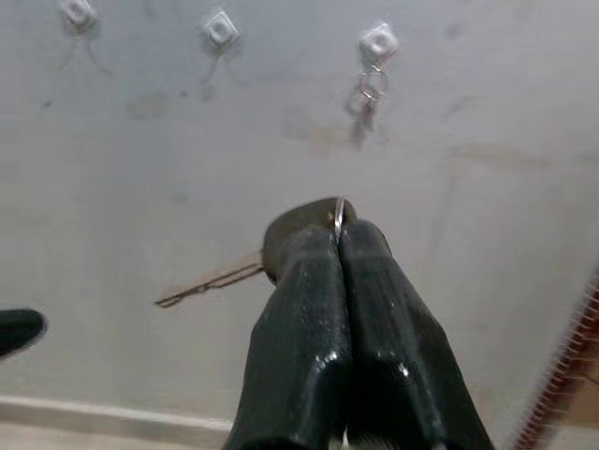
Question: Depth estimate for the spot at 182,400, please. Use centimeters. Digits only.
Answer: 85.2

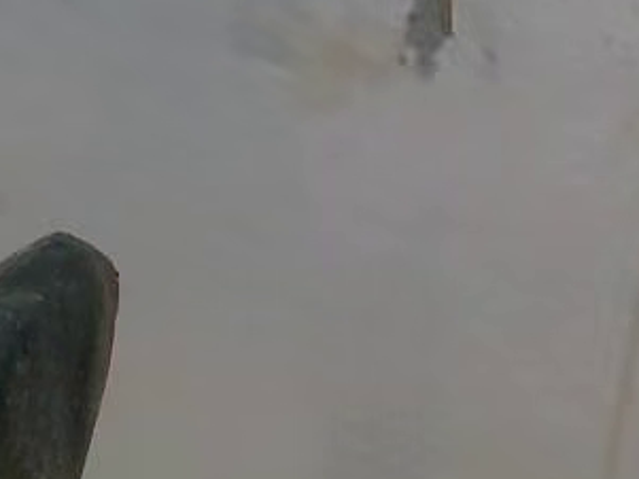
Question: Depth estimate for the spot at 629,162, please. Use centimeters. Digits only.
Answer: 51.2

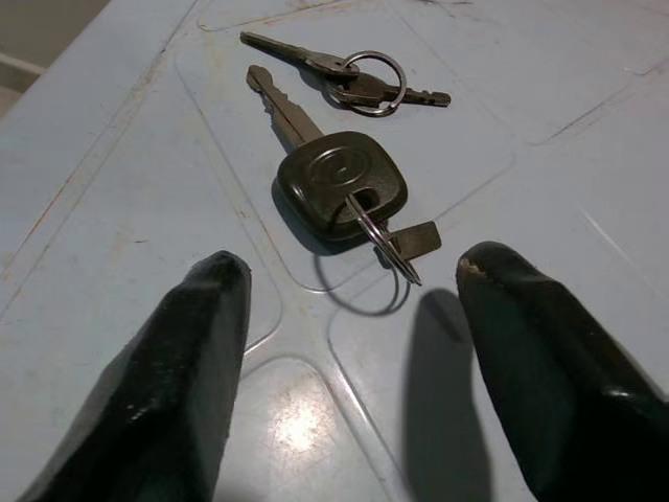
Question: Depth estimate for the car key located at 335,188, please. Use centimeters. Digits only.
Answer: 11.3

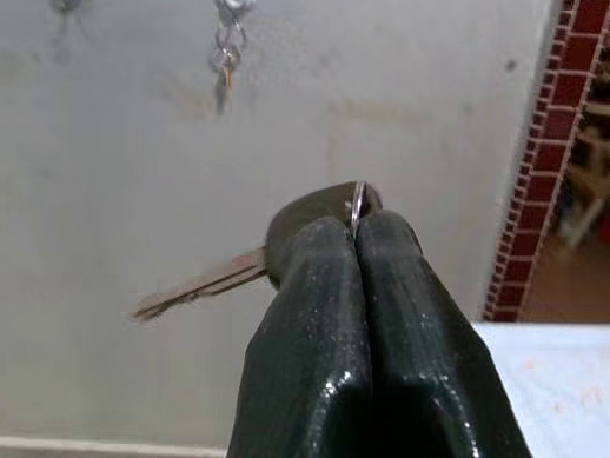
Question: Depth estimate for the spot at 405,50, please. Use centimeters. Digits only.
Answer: 67.5

